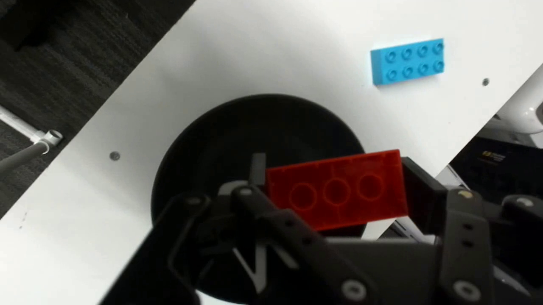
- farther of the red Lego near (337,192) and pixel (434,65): pixel (434,65)
